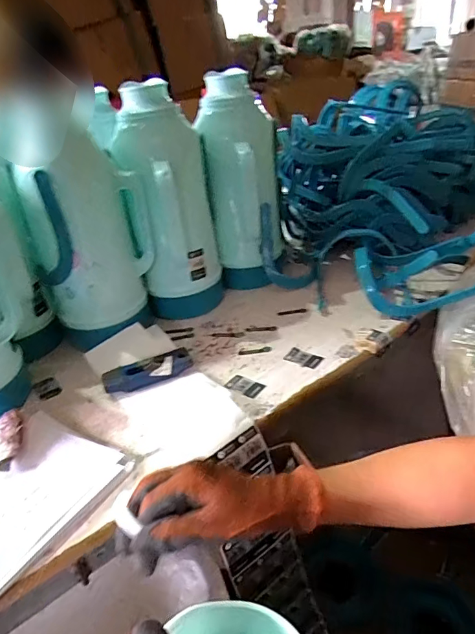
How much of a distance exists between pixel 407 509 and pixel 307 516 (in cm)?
9.2

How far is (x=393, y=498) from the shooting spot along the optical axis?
0.357m

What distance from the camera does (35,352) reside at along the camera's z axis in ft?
2.460

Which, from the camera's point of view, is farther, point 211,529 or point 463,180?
point 463,180

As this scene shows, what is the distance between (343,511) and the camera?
354 mm

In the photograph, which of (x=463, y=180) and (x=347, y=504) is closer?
(x=347, y=504)

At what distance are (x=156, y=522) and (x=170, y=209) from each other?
1.623 ft

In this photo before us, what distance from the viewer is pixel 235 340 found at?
72.3 centimetres

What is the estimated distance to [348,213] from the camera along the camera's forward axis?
0.862 meters

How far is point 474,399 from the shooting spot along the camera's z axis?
23.07 inches

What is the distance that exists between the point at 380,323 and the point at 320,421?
809 millimetres

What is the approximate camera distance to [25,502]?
17.95 inches

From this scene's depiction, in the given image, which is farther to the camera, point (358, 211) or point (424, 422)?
point (424, 422)

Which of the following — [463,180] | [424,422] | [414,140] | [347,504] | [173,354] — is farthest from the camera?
[424,422]

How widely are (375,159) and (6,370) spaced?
0.758 meters

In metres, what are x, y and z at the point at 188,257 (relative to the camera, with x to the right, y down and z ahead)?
(-0.086, -0.105, 0.746)

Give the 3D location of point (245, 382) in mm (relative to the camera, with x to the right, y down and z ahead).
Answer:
(12, 96, 616)

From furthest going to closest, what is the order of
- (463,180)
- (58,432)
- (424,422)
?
(424,422) > (463,180) > (58,432)

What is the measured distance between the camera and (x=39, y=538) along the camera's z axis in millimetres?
421

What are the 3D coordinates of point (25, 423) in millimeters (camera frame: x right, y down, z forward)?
(-278, 140, 554)

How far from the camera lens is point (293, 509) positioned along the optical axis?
33.6cm

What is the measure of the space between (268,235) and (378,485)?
57.3cm

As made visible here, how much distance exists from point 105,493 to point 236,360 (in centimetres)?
27.7
